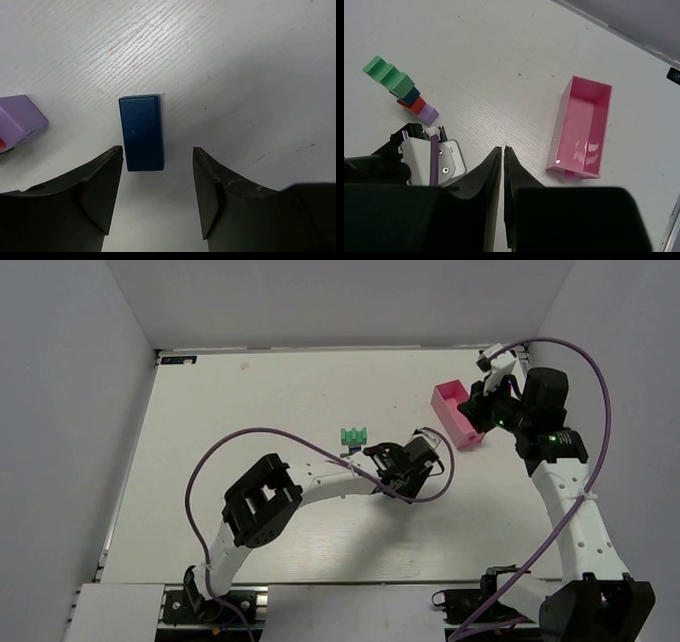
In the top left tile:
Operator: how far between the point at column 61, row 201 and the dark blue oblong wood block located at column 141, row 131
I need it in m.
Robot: 0.096
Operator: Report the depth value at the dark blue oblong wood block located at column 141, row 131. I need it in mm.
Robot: 157
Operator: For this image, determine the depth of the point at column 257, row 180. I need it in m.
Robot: 0.178
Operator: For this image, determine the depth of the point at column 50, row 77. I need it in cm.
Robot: 16.4
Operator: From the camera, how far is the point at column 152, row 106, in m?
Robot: 0.151
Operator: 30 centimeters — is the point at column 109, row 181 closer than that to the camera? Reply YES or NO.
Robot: YES.
